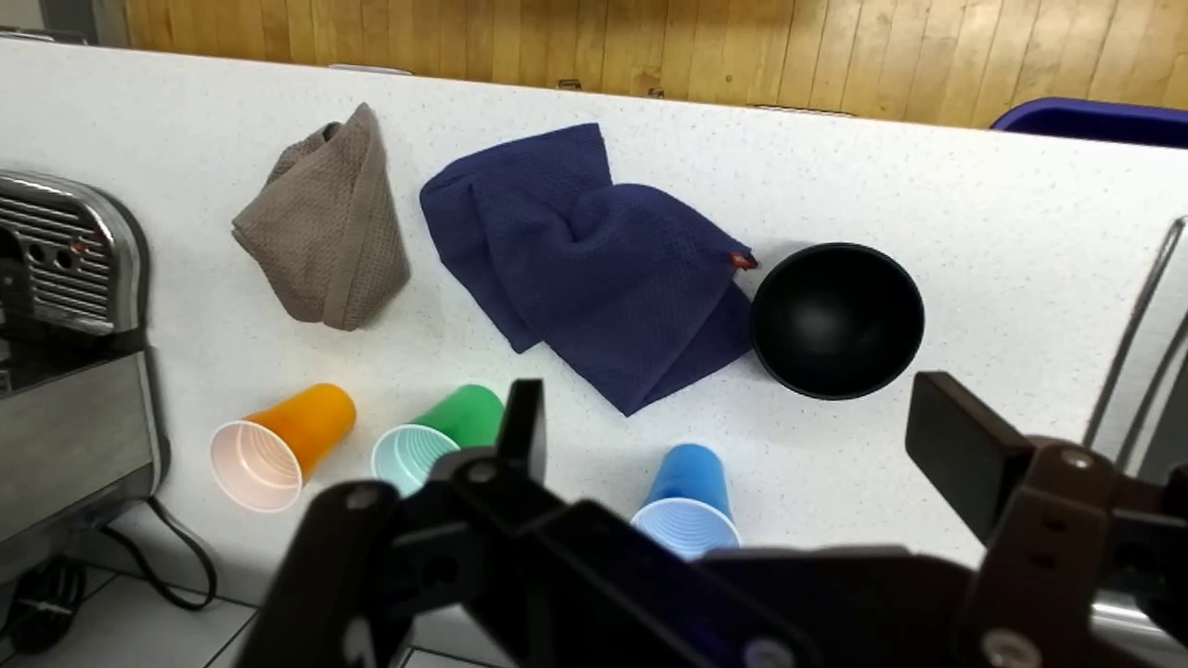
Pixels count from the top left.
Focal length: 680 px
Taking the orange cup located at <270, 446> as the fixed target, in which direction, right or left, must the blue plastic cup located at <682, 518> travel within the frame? Left
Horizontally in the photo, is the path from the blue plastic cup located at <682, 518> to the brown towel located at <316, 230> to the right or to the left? Left
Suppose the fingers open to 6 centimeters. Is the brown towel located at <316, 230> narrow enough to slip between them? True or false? False
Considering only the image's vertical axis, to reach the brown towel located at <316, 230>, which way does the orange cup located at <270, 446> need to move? Up
